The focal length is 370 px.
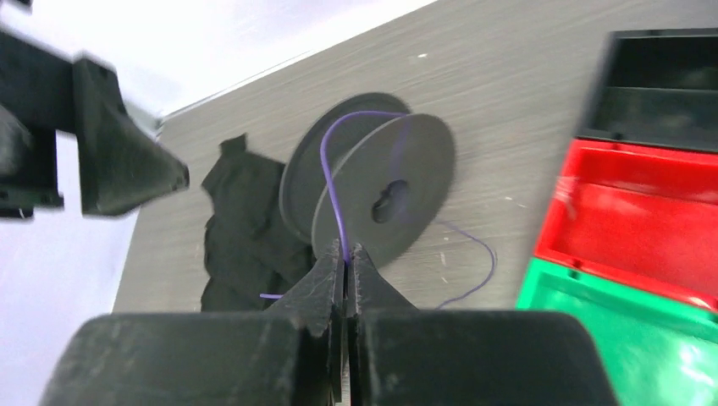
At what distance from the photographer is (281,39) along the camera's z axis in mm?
733

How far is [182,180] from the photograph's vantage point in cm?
18.2

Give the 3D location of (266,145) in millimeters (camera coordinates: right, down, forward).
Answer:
(-168, -117, 697)

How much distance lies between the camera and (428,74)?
554 millimetres

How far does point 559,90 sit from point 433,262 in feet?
0.854

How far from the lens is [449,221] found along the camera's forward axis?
459 mm

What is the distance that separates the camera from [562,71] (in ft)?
1.470

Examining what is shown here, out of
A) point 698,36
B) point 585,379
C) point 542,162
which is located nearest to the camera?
point 585,379

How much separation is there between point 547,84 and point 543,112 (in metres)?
0.041

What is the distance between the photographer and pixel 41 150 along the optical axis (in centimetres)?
20.4

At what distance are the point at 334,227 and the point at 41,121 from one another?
226mm

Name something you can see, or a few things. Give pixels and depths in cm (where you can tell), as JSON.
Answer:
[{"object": "thin purple cable", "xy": [334, 196]}, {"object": "grey spool", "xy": [383, 190], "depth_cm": 37.3}]

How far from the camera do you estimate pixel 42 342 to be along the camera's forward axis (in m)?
0.736

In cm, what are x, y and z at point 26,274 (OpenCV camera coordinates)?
(-66.0, 13.5, 72.8)

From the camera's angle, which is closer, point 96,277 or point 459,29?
point 459,29

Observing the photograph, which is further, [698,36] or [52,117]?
[698,36]

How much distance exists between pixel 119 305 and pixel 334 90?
0.635 metres

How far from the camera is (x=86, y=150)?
0.203 meters
